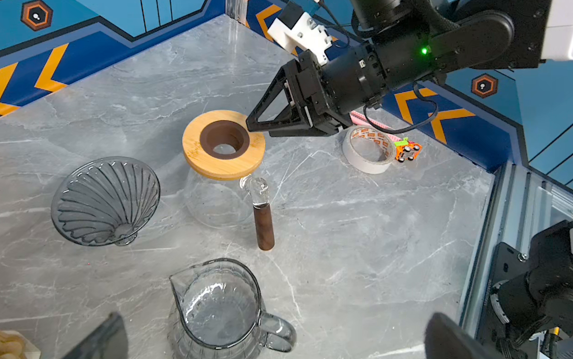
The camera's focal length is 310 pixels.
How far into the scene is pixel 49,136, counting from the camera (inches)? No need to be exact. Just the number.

18

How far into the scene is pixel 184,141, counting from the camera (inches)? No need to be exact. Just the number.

14

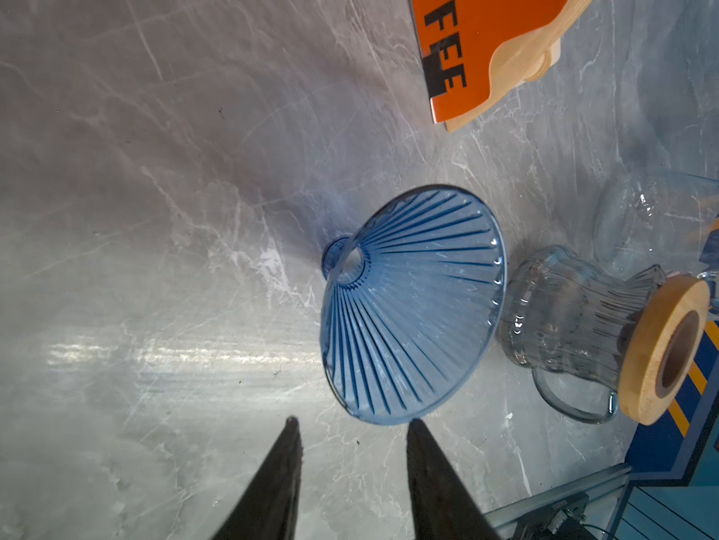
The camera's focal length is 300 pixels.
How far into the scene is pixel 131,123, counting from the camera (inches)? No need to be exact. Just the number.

5

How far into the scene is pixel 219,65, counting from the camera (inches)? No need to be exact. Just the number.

5

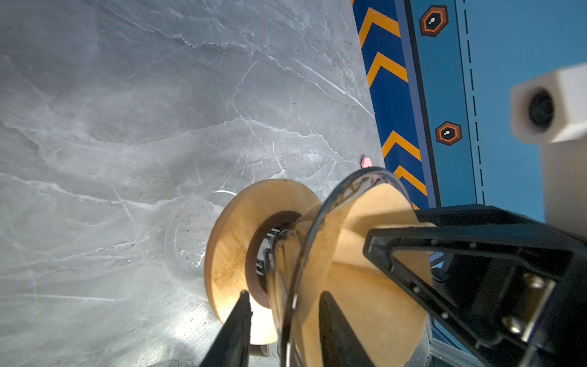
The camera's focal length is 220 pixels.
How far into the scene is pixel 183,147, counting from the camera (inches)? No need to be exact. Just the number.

9

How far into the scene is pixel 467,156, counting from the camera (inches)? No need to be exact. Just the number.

18

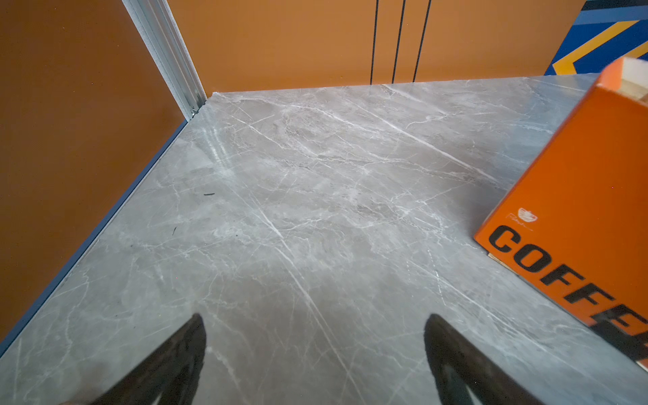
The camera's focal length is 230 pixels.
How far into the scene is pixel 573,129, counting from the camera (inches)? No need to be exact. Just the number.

4

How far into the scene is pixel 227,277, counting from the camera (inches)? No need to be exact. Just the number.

7

